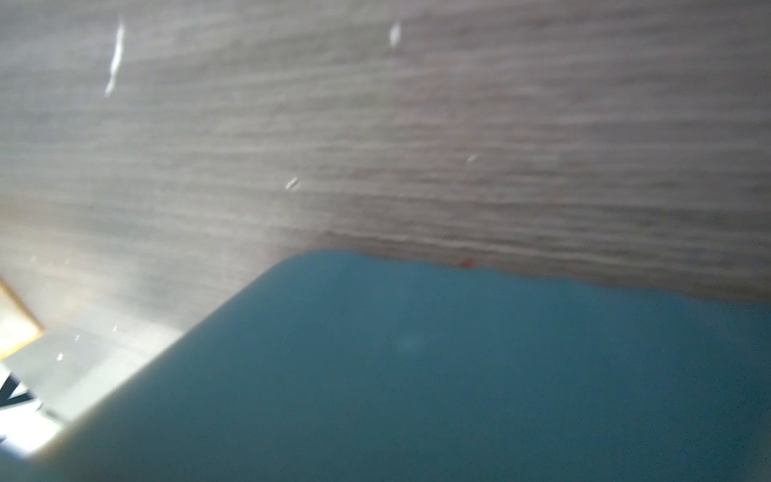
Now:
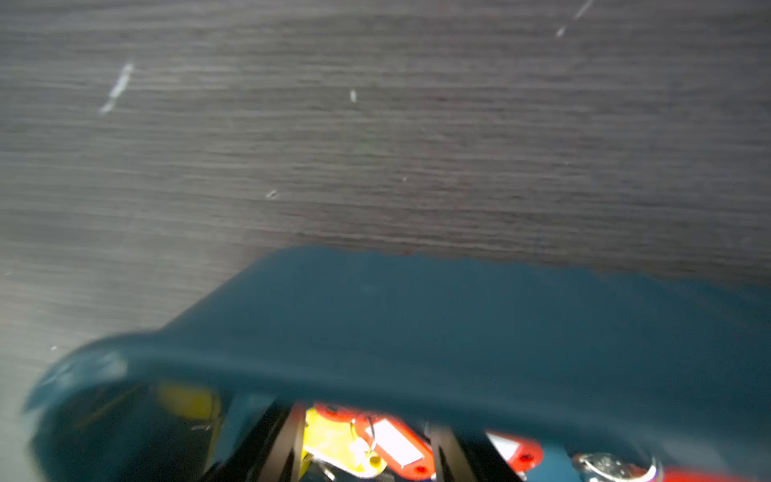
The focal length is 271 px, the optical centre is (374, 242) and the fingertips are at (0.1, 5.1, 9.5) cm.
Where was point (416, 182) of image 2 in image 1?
[488, 163]
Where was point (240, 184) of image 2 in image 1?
[255, 172]
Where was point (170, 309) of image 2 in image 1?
[203, 305]
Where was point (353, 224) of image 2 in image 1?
[395, 222]
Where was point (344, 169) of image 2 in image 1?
[382, 147]
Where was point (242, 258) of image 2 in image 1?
[266, 257]
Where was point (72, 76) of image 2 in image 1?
[72, 53]
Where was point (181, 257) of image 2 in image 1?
[205, 254]
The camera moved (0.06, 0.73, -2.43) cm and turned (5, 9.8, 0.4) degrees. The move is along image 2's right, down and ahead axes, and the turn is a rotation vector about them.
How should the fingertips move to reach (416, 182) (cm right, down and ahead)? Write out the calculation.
Match in image 1: (488, 163)
Lens distortion: small
Corrected for the turn = (488, 163) rotated by (-5, -9.8, -0.4) degrees = (434, 191)
Shift in x = 434 − 416 = 18 px
Pixels from centre = 434 − 374 = 60 px
Depth = (focal length × move right − pixels from centre × move ahead) / shift = (271 × 0.06 − 60 × (-2.43)) / 18 = (16.26 − (-145.8)) / 18 = 162.06 / 18 = 9.0 cm
Right of the camera = (x − centre x) × depth / focal length = (416 − 374) × 9.0 / 271 = 1.4 cm
Down from the camera = (y − centre y) × depth / focal length = (182 − 242) × 9.0 / 271 = -2.0 cm
From the fingertips = (right, down, depth) − fingertips = (1.4, -2.0, 9.0) − (0.1, 5.1, 9.5) = (1.3, -7.1, -0.5) cm
If I closed now, would that point be between the fingertips? no
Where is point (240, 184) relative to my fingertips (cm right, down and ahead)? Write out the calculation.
Match in image 1: (255, 172)
Lens distortion: small
Corrected for the turn = (255, 172) rotated by (-5, -9.8, -0.4) degrees = (197, 192)
Shift in x = 197 − 240 = -43 px
Pixels from centre = 197 − 374 = -177 px
Depth = (focal length × move right − pixels from centre × move ahead) / shift = (271 × 0.06 − (-177) × (-2.43)) / (-43) = (16.26 − 430.11) / (-43) = -413.85 / (-43) = 9.6 cm
Right of the camera ≈ -4.8 cm
Down from the camera ≈ -1.9 cm
From the fingertips = (right, down, depth) − fingertips = (-4.8, -1.9, 9.6) − (0.1, 5.1, 9.5) = (-4.9, -7.0, 0.1) cm
If I closed now, would that point be between the fingertips? no
